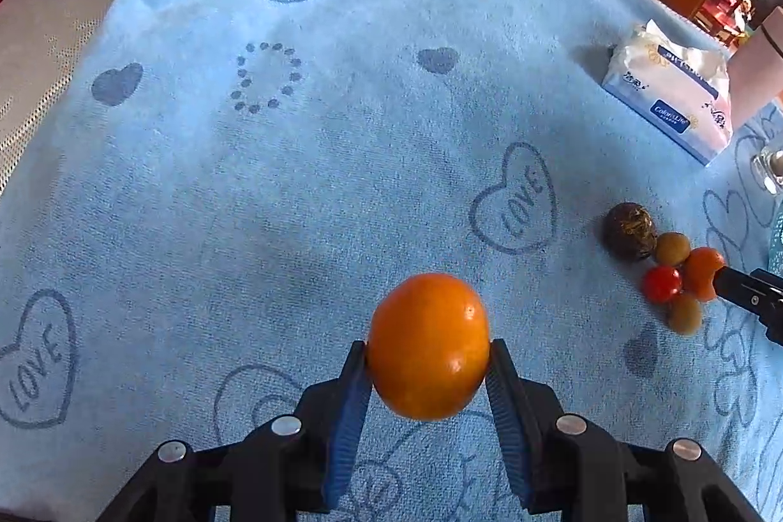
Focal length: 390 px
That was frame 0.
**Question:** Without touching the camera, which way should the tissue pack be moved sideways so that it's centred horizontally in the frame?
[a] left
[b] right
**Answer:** [a] left

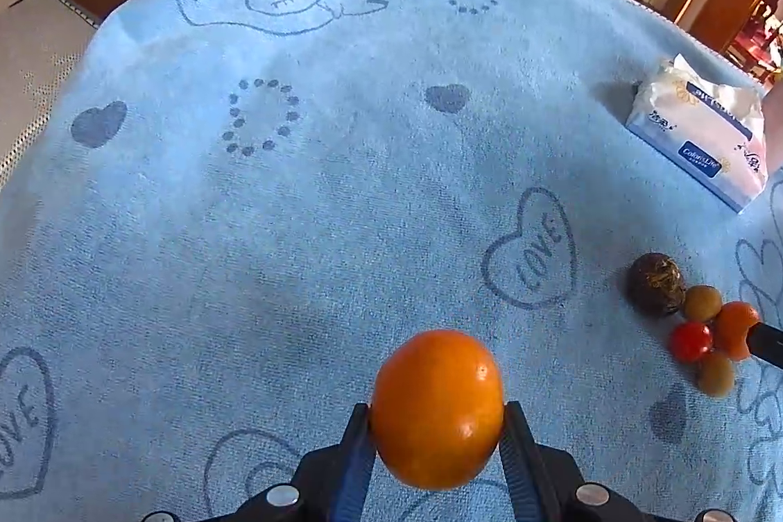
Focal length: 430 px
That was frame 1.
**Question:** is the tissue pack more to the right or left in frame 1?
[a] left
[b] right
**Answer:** [b] right

